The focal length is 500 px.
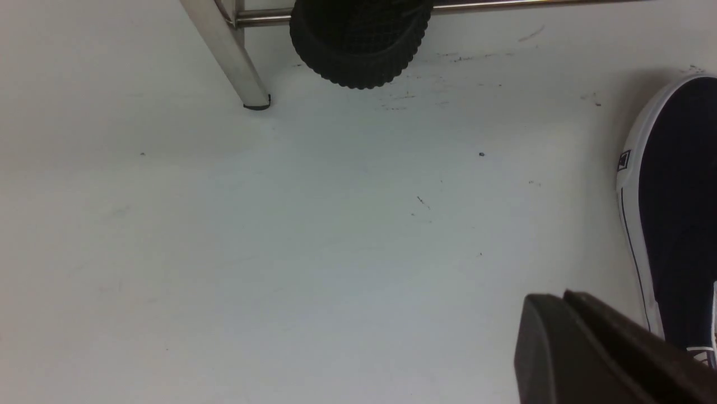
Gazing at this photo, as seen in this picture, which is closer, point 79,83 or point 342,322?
point 342,322

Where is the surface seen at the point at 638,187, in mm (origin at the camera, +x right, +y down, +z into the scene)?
(194, -15, 356)

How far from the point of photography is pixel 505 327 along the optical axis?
371 millimetres

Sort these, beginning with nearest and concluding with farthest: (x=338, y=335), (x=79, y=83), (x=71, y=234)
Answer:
(x=338, y=335) < (x=71, y=234) < (x=79, y=83)

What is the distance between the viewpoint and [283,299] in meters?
0.39

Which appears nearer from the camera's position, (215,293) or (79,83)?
(215,293)

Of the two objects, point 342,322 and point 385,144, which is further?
point 385,144

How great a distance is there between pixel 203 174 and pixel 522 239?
262 mm

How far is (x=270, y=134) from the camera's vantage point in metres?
0.43

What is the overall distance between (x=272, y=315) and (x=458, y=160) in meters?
0.19

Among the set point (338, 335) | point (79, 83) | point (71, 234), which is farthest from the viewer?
point (79, 83)

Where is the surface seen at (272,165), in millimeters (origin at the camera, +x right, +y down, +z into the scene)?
(-74, -36, 419)

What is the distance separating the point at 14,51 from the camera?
462 millimetres

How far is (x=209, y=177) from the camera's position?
41.8 cm

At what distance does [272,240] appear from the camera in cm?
40.0

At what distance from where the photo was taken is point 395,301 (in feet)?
1.25

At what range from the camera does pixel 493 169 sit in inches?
16.14

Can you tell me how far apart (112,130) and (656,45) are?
47.4 centimetres

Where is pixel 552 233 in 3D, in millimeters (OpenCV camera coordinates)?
(147, 19, 392)

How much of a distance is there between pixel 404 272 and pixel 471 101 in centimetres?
15.9

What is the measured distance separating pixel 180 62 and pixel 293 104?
0.11 metres

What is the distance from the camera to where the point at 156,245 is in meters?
0.40

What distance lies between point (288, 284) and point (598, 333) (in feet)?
1.02
